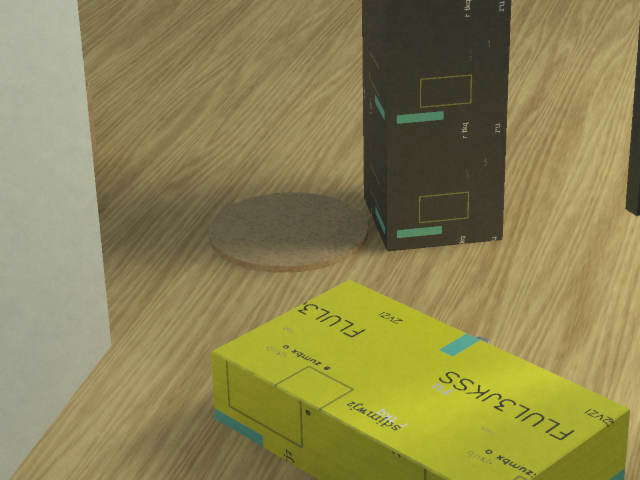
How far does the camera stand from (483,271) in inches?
33.88

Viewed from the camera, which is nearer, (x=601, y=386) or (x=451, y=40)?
(x=601, y=386)

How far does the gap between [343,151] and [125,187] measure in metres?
0.142

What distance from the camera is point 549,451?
0.646m

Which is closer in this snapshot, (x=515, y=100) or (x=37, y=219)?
(x=37, y=219)

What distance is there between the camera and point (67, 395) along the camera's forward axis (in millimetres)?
754

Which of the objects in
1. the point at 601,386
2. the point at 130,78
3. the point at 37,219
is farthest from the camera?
the point at 130,78

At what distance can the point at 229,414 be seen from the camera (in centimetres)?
72.8

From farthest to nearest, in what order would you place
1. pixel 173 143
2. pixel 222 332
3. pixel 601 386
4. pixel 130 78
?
1. pixel 130 78
2. pixel 173 143
3. pixel 222 332
4. pixel 601 386

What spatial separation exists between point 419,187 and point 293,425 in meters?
0.215

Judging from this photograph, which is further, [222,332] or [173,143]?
[173,143]

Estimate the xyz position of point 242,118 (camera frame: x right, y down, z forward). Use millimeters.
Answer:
(-52, -82, 1054)

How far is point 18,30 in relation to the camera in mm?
661

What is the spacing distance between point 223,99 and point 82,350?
1.165 ft

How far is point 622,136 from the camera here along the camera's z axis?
101.4cm

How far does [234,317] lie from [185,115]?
272 mm

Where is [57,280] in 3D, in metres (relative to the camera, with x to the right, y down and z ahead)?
(-0.122, 0.019, 0.728)

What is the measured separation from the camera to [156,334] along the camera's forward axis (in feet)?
2.656

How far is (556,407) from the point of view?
0.674 metres

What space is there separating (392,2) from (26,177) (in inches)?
9.10

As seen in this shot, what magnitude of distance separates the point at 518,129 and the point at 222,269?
25.9 cm

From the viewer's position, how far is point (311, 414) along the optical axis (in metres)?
0.682

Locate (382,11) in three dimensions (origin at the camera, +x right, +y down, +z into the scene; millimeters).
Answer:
(33, -120, 826)
